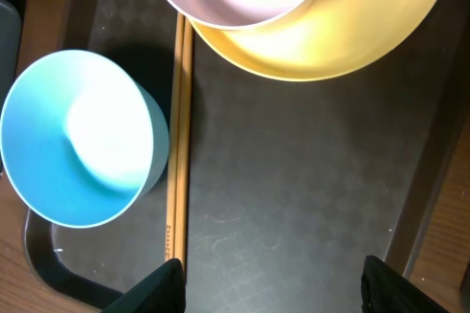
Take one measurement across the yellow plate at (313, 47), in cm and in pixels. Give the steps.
Physical size ~ 13.0 cm
Edge pixels: (223, 56), (421, 21)
Size in the image = sqrt((421 - 223)**2 + (56 - 21)**2) = 201 px
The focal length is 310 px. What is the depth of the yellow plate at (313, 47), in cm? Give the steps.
Depth = focal length * physical size / size in the image = 310 * 13.0 / 201 = 20.0 cm
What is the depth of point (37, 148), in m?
0.235
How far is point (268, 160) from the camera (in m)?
0.235
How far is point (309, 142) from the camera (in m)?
0.228
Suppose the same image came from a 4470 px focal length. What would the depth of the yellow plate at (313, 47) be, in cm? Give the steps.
Depth = focal length * physical size / size in the image = 4470 * 13.0 / 201 = 289.1 cm
